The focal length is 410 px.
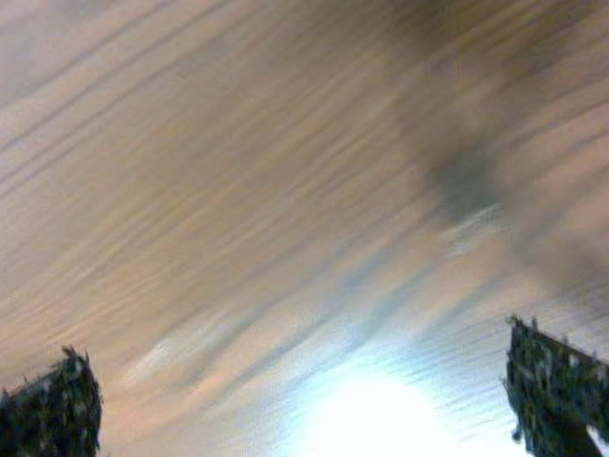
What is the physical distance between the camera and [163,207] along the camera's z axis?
0.239m

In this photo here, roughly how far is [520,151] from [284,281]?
0.128m

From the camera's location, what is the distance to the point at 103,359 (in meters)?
0.264

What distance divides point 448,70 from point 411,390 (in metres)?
0.155

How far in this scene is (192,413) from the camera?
249mm

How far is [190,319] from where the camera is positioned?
242mm

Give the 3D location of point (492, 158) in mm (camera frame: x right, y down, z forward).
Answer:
(84, -32, 187)

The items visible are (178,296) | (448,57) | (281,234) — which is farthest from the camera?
(178,296)

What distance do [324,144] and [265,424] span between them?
161mm

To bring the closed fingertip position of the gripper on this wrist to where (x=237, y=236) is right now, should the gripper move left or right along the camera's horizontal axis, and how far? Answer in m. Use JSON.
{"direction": "left", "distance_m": 0.033}

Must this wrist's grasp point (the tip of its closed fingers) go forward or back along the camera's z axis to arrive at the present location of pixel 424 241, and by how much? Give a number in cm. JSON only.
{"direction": "forward", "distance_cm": 10.5}

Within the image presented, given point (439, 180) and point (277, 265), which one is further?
point (277, 265)

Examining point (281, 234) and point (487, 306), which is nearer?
point (487, 306)

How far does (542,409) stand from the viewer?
3.06 inches

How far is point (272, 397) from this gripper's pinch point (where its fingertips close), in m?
0.151

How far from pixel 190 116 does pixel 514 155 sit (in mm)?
164

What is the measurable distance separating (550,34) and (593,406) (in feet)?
0.537

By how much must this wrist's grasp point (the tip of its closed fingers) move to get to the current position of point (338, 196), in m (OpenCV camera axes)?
(0.021, -0.051, 0.114)

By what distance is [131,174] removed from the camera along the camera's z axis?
24.2 cm

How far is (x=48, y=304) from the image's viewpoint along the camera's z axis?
272 millimetres

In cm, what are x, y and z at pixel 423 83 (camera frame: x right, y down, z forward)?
(5.5, -6.7, 19.2)

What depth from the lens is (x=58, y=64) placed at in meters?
0.248

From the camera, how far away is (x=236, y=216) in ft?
0.741

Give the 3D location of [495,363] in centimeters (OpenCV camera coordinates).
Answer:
(9.0, 6.4, 19.7)

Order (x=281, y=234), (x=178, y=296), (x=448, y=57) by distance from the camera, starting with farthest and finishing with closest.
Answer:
(x=178, y=296)
(x=281, y=234)
(x=448, y=57)

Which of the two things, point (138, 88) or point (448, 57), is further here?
point (138, 88)

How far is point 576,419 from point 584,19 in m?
0.170
